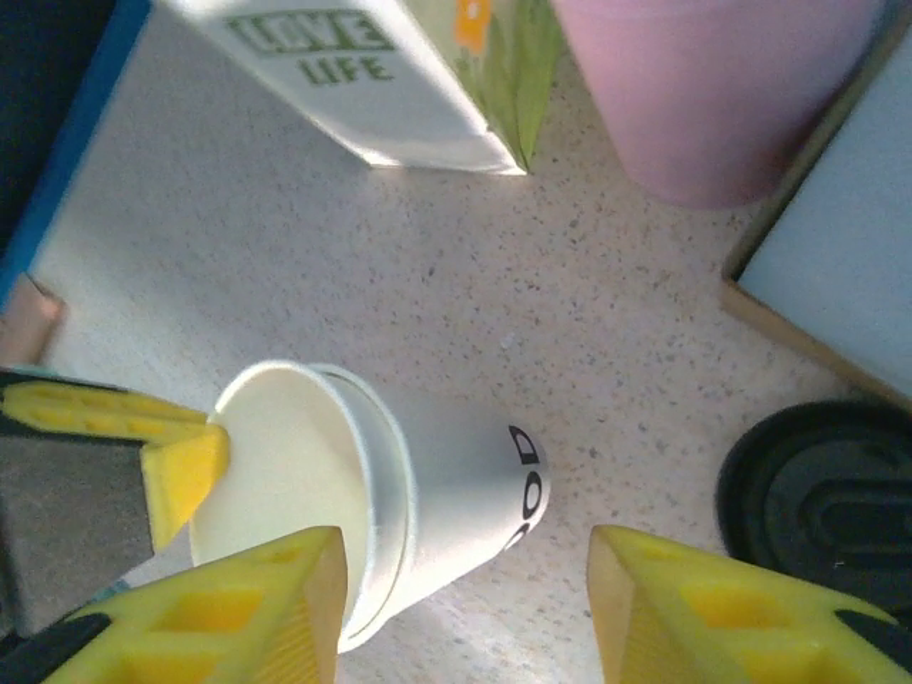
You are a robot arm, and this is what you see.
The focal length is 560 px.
(1) If the gripper moves 3.5 cm in the direction it points, is it still short of the cup at 415,492, or not?
Solution: yes
(2) how far do the fingers have to go forward to get to the lid at 827,486
Measure in cm.
Solution: 9.0
(3) Could you tell me how far to the left or right the lid at 827,486 is from the fingers? Measure in cm.
Solution: 13.2 right
(4) is the cup at 415,492 more right than the gripper fingers
Solution: no
